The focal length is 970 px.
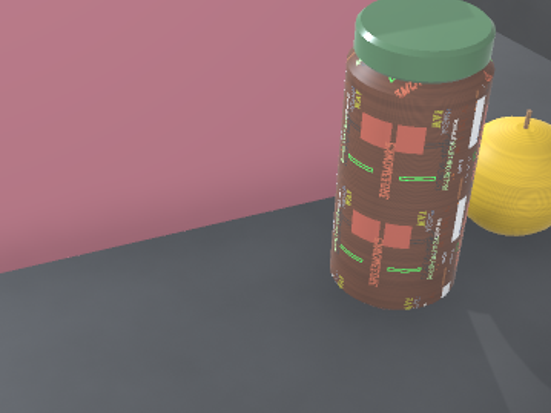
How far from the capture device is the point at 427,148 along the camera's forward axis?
43.1cm

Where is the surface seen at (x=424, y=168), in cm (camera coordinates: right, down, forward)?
(6.6, -1.7, 43.7)

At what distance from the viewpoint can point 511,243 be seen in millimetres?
542

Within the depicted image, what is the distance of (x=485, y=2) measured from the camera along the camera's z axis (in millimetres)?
1047

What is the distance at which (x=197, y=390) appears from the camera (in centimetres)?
44.6

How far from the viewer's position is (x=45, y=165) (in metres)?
0.484

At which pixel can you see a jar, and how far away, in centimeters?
(409, 148), 43.1 centimeters

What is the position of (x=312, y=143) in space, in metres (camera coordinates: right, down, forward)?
(0.020, -0.035, 0.545)

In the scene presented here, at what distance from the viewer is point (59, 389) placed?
0.444 meters

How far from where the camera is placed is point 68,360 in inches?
18.09

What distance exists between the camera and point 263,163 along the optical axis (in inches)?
21.21
